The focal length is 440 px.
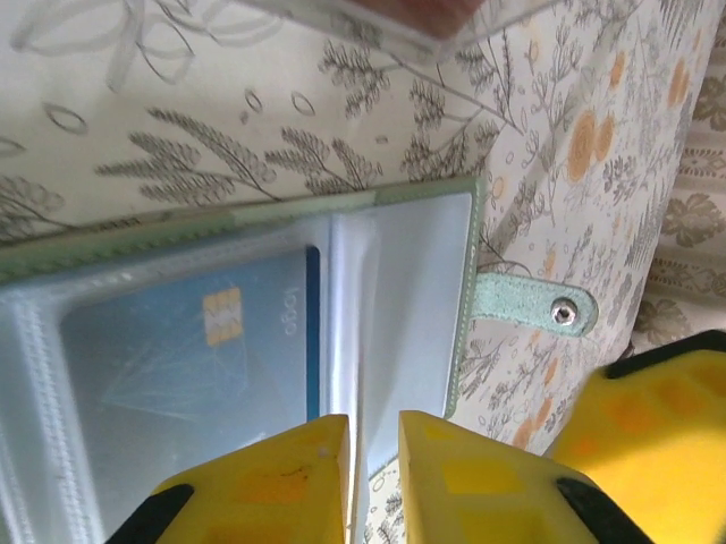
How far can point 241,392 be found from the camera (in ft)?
0.315

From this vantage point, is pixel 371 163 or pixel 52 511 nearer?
pixel 52 511

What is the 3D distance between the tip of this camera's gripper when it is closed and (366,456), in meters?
0.062

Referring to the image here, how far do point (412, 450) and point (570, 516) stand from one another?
0.026 m

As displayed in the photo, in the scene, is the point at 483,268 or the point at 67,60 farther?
the point at 483,268

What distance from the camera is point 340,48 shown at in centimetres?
10.4

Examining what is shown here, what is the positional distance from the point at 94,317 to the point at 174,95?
0.041 metres

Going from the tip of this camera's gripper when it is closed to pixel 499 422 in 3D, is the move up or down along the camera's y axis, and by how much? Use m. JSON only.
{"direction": "down", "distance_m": 0.056}

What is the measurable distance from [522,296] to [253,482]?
14.0cm

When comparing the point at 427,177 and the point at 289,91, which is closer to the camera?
the point at 289,91

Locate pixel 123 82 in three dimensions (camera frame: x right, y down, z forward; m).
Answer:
(-0.041, -0.032, 0.073)

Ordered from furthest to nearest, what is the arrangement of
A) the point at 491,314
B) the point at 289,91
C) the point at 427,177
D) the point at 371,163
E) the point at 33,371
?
the point at 491,314 > the point at 427,177 > the point at 371,163 > the point at 289,91 > the point at 33,371

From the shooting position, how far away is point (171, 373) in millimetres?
82

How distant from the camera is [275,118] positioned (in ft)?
0.316

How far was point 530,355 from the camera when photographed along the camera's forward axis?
27.4 cm

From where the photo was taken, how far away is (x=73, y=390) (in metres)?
0.070

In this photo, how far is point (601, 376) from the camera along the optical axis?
0.356 feet

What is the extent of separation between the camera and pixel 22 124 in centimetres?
6.5

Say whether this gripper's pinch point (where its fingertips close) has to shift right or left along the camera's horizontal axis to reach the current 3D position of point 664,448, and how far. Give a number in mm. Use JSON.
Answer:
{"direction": "right", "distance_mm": 60}

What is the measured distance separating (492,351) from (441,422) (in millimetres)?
152

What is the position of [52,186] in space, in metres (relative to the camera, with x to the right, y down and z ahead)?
(-0.050, -0.014, 0.070)

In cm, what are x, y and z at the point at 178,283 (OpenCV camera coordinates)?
(-3.4, 0.2, 7.9)

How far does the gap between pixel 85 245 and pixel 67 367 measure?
0.82 inches

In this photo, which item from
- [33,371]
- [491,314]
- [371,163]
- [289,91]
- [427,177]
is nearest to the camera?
[33,371]

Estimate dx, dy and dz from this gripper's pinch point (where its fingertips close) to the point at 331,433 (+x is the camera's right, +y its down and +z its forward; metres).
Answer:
(-0.008, -0.005, -0.013)

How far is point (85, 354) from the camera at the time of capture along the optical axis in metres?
0.070

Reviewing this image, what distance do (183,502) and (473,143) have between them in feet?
0.463
